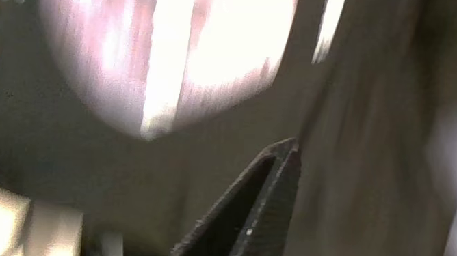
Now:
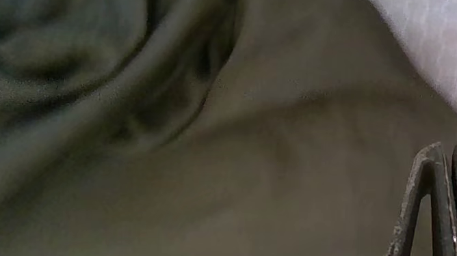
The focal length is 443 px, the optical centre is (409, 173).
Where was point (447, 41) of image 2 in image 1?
out of view
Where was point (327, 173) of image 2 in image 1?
out of view
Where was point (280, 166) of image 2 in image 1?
out of view
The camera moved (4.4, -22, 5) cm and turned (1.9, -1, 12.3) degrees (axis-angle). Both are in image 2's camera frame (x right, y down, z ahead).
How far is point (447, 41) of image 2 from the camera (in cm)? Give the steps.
Same point in image 1: out of view, so can't triangulate
Estimated depth ≈ 17.5 cm
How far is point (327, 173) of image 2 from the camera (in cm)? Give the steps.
Same point in image 1: out of view, so can't triangulate
Estimated depth ≈ 15.2 cm
